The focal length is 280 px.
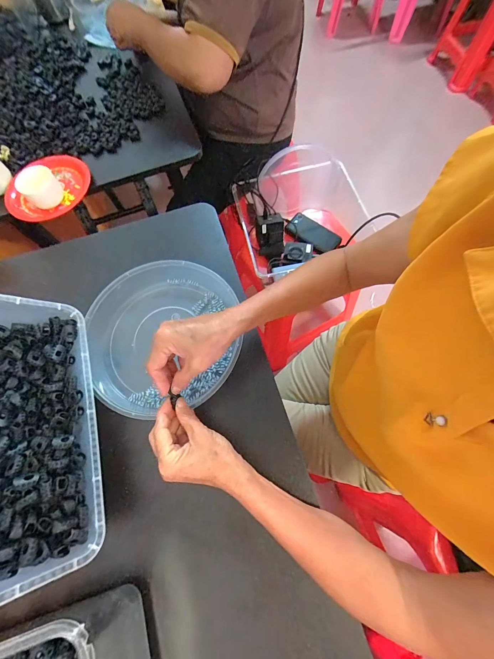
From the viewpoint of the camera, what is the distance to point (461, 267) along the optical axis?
21.2 cm

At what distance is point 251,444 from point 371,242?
303 millimetres

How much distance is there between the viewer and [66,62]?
726mm

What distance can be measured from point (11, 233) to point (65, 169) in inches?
7.34

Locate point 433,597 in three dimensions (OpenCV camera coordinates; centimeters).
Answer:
(16.6, 23.8, 24.9)

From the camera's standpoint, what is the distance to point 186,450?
29.9 centimetres

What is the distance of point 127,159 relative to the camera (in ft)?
2.034

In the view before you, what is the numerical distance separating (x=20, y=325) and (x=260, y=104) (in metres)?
0.797

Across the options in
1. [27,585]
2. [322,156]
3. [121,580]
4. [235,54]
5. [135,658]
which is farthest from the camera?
[322,156]

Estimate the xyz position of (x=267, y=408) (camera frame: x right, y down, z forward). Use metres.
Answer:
(0.029, 0.110, 0.392)

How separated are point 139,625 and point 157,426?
20.2 centimetres

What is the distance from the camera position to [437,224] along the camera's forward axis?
23.2 centimetres

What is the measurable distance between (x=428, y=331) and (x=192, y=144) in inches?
24.53

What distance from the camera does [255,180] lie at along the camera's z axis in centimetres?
73.5

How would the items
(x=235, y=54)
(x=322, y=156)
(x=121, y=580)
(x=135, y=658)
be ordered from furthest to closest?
(x=322, y=156) > (x=235, y=54) > (x=121, y=580) > (x=135, y=658)

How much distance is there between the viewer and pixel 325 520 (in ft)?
1.003

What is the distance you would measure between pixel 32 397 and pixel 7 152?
1.926 ft

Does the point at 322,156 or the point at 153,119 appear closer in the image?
the point at 153,119

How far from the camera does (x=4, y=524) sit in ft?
0.914

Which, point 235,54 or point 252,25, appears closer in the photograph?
point 235,54

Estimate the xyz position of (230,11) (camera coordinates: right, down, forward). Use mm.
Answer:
(-38, -714, 629)

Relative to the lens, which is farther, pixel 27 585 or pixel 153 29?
pixel 153 29

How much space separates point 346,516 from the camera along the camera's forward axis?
30.02 inches
